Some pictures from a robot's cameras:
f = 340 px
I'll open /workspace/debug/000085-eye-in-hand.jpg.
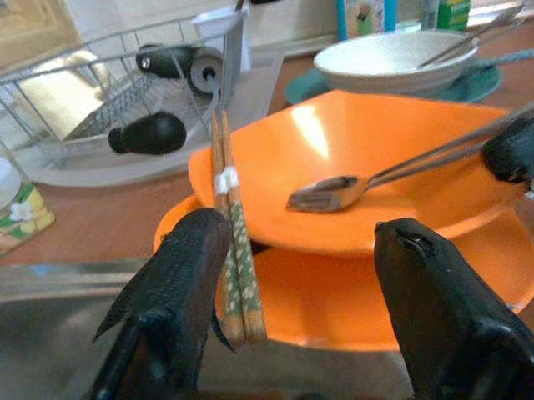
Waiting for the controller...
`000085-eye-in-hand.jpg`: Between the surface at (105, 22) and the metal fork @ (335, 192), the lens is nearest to the metal fork @ (335, 192).
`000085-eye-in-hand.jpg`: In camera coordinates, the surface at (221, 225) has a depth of four inches.
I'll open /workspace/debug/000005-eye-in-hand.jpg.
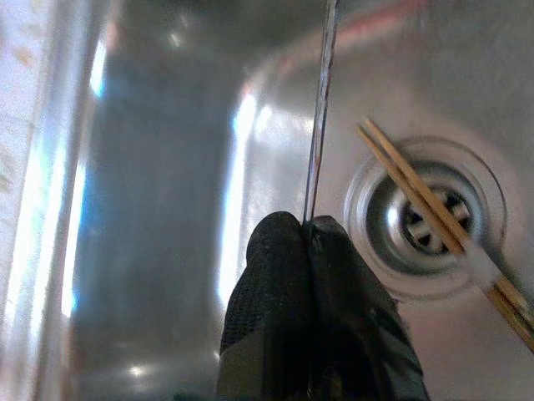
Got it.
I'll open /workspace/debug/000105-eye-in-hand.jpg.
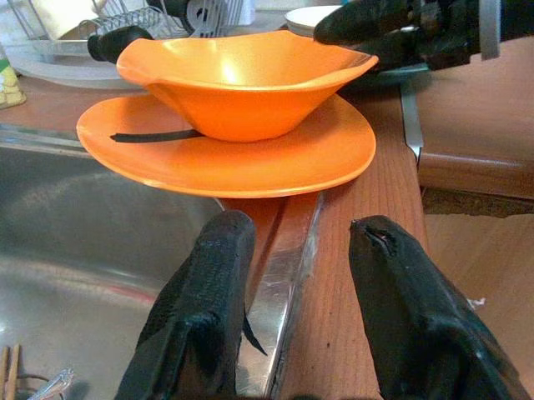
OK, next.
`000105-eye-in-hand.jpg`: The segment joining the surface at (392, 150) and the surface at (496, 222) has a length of six inches.
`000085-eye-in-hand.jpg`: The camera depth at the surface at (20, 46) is nineteen inches.
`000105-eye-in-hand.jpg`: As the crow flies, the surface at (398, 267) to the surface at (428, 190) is ten inches.
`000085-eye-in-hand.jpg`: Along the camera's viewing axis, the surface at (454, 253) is three inches out.
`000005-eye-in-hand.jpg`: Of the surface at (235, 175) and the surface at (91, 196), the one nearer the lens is the surface at (91, 196).
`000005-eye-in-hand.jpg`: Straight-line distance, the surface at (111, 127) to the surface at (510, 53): eleven inches.
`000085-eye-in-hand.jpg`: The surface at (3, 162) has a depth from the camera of eleven inches.
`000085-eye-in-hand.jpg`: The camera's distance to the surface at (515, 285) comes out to six inches.
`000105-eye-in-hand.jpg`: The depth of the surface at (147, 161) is nine inches.
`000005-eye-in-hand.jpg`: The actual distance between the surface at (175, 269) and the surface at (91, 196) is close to four inches.
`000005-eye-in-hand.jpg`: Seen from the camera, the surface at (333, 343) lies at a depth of two inches.
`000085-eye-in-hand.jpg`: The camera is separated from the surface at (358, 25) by twenty-two inches.
